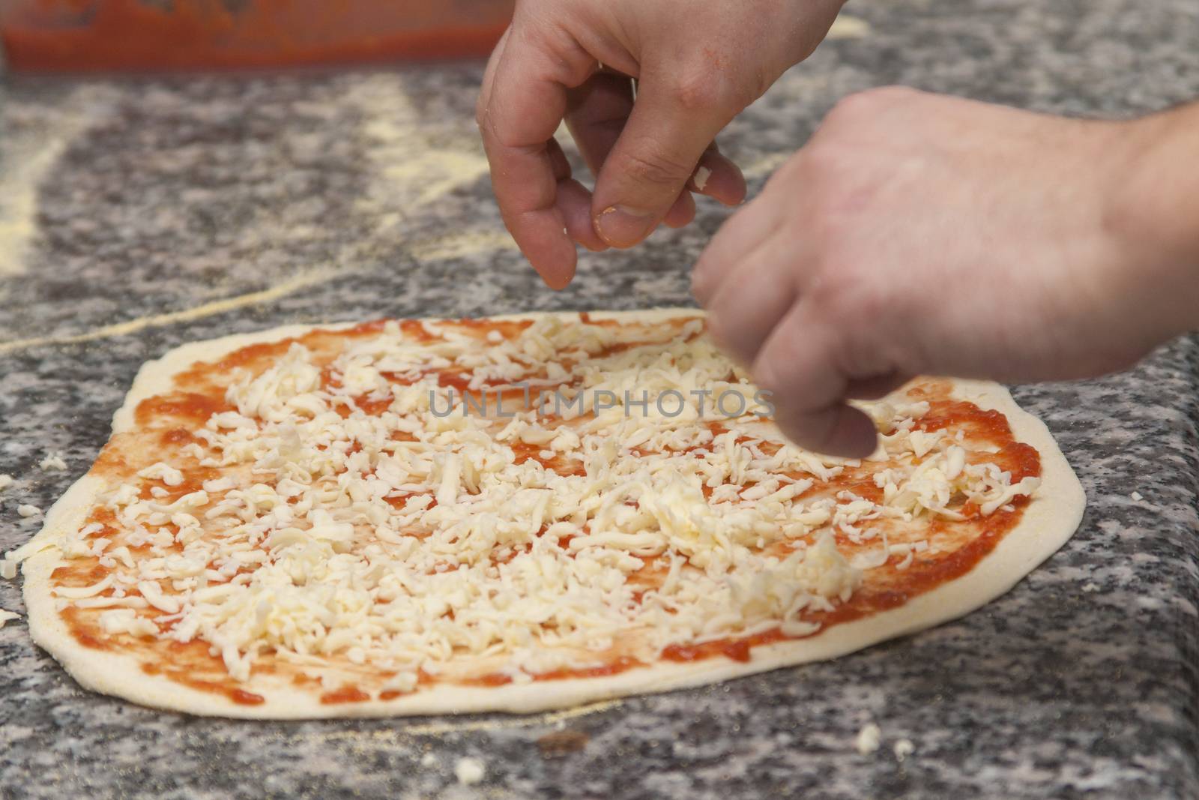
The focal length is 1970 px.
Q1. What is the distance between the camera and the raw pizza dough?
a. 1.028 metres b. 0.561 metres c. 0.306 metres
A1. b.

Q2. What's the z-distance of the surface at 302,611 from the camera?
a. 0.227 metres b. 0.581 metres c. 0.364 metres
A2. b.

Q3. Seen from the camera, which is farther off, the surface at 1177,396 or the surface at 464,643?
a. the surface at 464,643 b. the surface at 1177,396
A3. b.

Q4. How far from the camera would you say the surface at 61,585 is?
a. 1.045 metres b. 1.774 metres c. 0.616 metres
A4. c.

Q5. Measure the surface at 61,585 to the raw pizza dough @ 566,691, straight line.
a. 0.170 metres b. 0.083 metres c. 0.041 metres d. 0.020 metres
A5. a.

